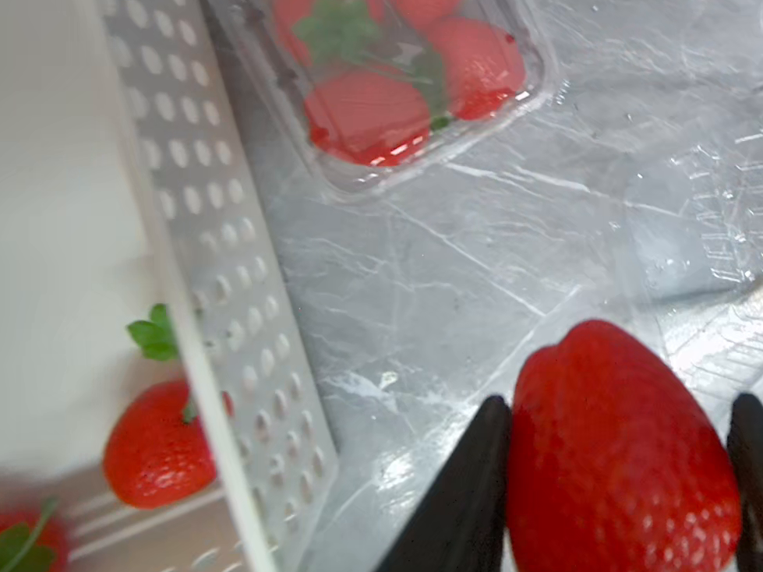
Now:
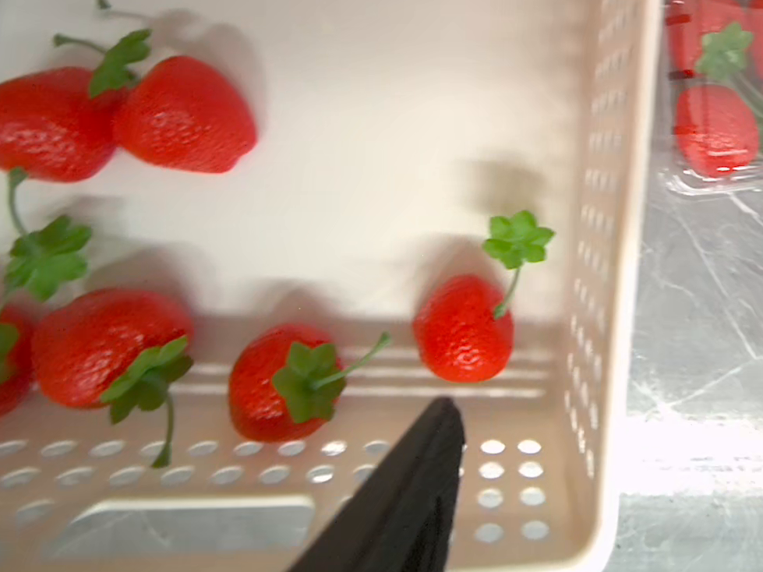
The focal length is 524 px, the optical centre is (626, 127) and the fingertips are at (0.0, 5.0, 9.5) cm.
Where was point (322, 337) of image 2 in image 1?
[12, 519]
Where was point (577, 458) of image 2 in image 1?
[297, 533]
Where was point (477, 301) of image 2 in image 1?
[155, 415]
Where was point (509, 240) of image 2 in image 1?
[162, 339]
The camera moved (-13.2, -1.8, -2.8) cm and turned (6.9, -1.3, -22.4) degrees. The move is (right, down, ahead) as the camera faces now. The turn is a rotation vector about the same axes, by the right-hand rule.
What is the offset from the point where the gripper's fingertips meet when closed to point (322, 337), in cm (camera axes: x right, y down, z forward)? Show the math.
Same point in image 1: (12, 519)
Lens distortion: small
Without the rotation = (12, 519) rotated by (-6.9, 1.3, 22.4) degrees = (-121, 325)
Disparity in x = -121 − 322 = -443 px
Pixels from centre = -121 − 626 = -747 px
Depth = (focal length × move right − pixels from centre × move ahead) ÷ disparity = (524 × (-13.2) − (-747) × (-2.8)) ÷ (-443) = (-6916.8 − 2091.6) ÷ (-443) = -9008.4 ÷ (-443) = 20.3 cm
Right of the camera ≈ -11.8 cm
Down from the camera ≈ 7.6 cm
From the fingertips = (right, down, depth) − fingertips = (-11.8, 7.6, 20.3) − (0.0, 5.0, 9.5) = (-11.8, 2.6, 10.8) cm
Would closing now pinch that exact spot? no
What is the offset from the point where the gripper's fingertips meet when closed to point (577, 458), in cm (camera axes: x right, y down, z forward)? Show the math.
Same point in image 1: (297, 533)
Lens distortion: small
Without the rotation = (297, 533) rotated by (-6.9, 1.3, 22.4) degrees = (134, 461)
Disparity in x = 134 − 577 = -443 px
Pixels from centre = 134 − 626 = -492 px
Depth = (focal length × move right − pixels from centre × move ahead) ÷ disparity = (524 × (-13.2) − (-492) × (-2.8)) ÷ (-443) = (-6916.8 − 1377.6) ÷ (-443) = -8294.4 ÷ (-443) = 18.7 cm
Right of the camera ≈ -1.7 cm
Down from the camera ≈ 11.1 cm
From the fingertips = (right, down, depth) − fingertips = (-1.7, 11.1, 18.7) − (0.0, 5.0, 9.5) = (-1.7, 6.1, 9.2) cm
Would closing now pinch that exact spot? no
